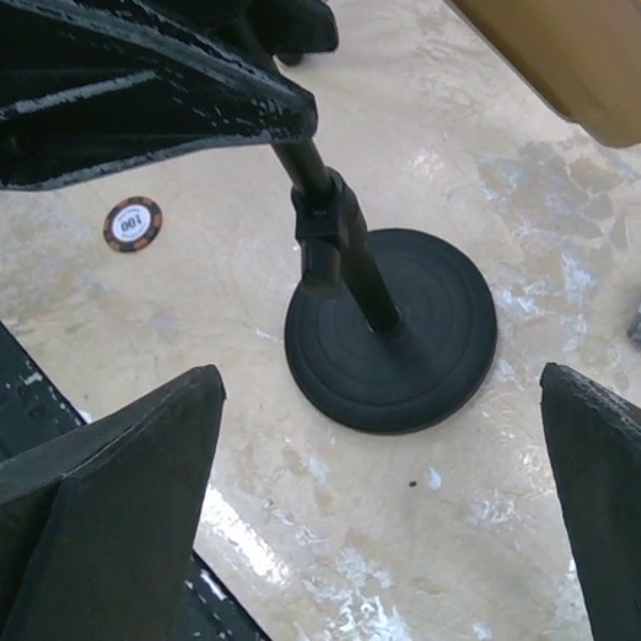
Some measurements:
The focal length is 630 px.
Question: A laser rangefinder at the camera fires one pulse that strikes both the token at (134,221) and the gold-brown microphone. Does the reflection off the token at (134,221) come back later?
Answer: Yes.

Question: If the gold-brown microphone tows the token at (134,221) behind it, which way is the pair heading in the image, left or right?
Answer: Right.

Question: Would you need to add to the gold-brown microphone's x-coordinate to reach the centre's x?
Answer: No.

Question: Suppose a radar at the camera lens pinged once. Would the echo off the token at (134,221) arrive after the echo off the gold-brown microphone?
Answer: Yes.

